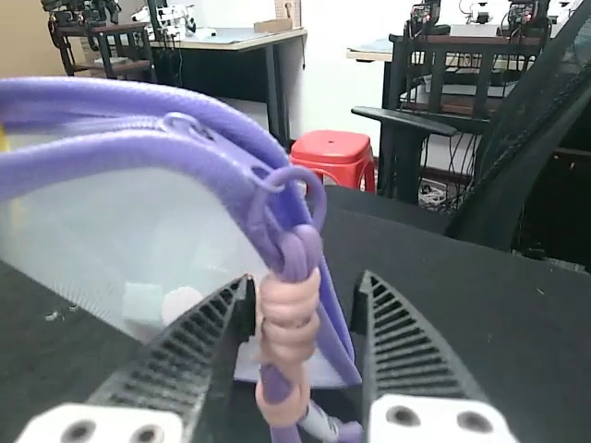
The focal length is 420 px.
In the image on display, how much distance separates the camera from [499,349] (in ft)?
0.906

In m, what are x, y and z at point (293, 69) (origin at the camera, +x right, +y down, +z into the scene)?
(0.014, -0.844, 2.409)

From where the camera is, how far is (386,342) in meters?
0.097

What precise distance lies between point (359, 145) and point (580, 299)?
4.353 feet

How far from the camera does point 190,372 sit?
9.0 cm

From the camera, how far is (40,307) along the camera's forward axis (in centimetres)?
33.8

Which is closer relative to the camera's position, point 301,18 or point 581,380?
point 581,380

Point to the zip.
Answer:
(134, 124)

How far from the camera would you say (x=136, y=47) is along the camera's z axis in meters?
2.174

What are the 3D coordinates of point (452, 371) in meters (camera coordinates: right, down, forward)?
(0.034, 0.033, 0.088)

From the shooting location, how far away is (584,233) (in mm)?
1302

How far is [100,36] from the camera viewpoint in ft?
6.434

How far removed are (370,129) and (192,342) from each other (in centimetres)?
229.3

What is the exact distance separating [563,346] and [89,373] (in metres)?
0.315

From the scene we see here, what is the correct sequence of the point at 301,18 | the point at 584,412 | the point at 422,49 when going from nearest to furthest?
the point at 584,412, the point at 422,49, the point at 301,18

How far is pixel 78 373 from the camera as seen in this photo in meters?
0.281

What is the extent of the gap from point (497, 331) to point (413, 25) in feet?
3.248

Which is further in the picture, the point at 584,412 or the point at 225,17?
the point at 225,17
